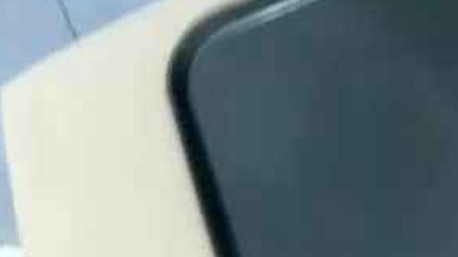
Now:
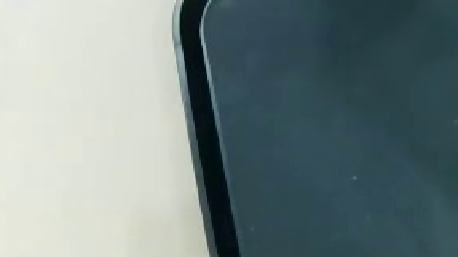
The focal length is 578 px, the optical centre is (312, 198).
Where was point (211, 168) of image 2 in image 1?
[211, 198]
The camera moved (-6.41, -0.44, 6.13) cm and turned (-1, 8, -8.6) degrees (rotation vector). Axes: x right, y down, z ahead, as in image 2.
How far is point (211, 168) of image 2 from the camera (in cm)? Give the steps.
Match in image 1: (211, 198)
Lens distortion: small
With the camera's turn undone = (211, 198) rotated by (1, -8, 8.6) degrees = (127, 166)
Parallax in x = 127 - 211 = -84 px
Pixels from centre = 127 - 312 = -185 px
Depth = (focal length * move right - pixels from centre * move ahead) / parallax = (578 * (-6.41) - (-185) * 6.13) / (-84) = (-3704.98 - (-1134.05)) / (-84) = -2570.93 / (-84) = 30.6 cm
